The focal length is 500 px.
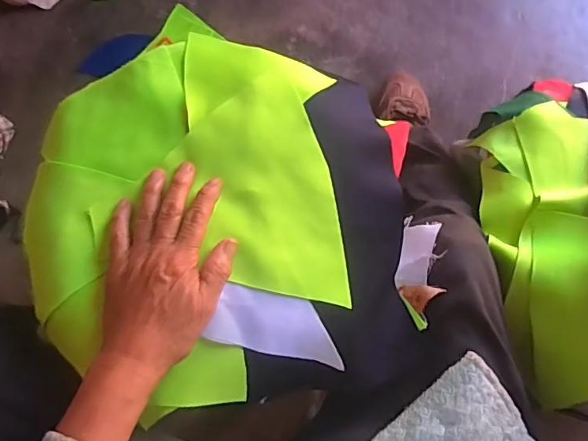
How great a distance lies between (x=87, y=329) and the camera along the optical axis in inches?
16.66

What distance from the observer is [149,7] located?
1.005 meters

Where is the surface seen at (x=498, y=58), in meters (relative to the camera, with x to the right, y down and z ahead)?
(0.405, -0.324, 0.956)

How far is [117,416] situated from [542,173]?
471 mm

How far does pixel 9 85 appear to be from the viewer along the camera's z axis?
37.94 inches

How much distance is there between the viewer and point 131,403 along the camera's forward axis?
36.5cm

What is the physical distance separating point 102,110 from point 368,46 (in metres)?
0.634

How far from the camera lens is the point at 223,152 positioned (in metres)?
0.443

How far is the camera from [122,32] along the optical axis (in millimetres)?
1005

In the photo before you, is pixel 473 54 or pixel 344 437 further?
pixel 473 54

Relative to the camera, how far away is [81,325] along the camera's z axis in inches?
16.74

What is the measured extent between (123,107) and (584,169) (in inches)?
19.28

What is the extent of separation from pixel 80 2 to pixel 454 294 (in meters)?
0.945

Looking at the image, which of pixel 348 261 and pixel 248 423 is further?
pixel 248 423

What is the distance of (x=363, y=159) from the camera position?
448mm

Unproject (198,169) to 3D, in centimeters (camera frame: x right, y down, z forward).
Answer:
(-8.6, -4.7, 44.1)

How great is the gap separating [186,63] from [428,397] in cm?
37.1

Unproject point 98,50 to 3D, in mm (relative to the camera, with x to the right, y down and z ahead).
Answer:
(-413, -359, 1000)

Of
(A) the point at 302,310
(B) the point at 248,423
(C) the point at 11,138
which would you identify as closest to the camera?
(A) the point at 302,310

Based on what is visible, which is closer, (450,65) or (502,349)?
(502,349)

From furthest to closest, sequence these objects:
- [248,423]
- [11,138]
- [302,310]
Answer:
[11,138] > [248,423] > [302,310]

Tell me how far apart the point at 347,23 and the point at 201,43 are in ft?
1.838

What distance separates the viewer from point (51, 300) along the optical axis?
0.437m
